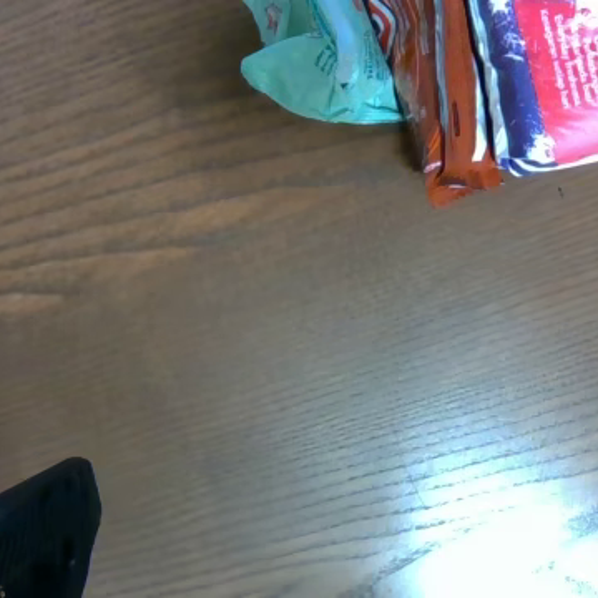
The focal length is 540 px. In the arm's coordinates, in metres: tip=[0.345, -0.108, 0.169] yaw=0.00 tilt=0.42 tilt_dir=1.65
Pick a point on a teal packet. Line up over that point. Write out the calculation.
Teal packet: at (318, 68)
Where the gripper would land: (358, 353)
Offset right in the image ≈ -0.018 m
Offset up in the image ≈ 0.125 m
Image right, in the arm's axes = (cos(yaw), sin(yaw)) = (cos(0.00), sin(0.00)) = (1.000, 0.000)
Image up, in the arm's axes = (-sin(yaw), cos(yaw)) = (0.000, 1.000)
Move = offset right * image right + offset up * image up = -0.018 * (1.000, 0.000) + 0.125 * (0.000, 1.000) = (-0.018, 0.125) m
New position = tip + move = (0.345, -0.108) + (-0.018, 0.125) = (0.327, 0.017) m
Length of the move = sqrt((-0.018)^2 + 0.125^2) = 0.126 m
Lined up before the move (within 0.02 m)? 0.126 >= 0.02, so no
